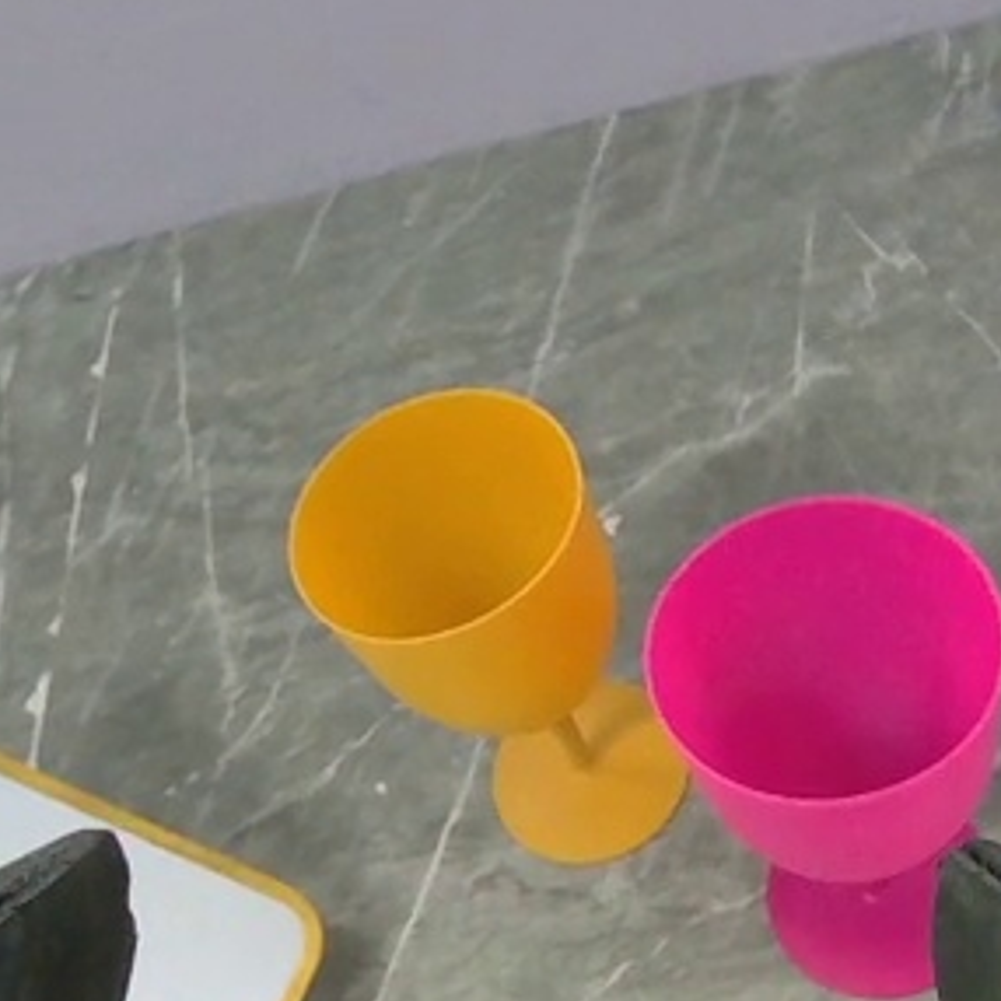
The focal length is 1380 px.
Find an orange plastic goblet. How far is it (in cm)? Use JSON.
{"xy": [453, 551], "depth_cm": 42.6}
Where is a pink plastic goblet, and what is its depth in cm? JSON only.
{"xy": [824, 670], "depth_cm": 37.7}
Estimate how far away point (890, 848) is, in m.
0.328
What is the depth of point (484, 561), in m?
0.434
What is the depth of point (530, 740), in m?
0.518
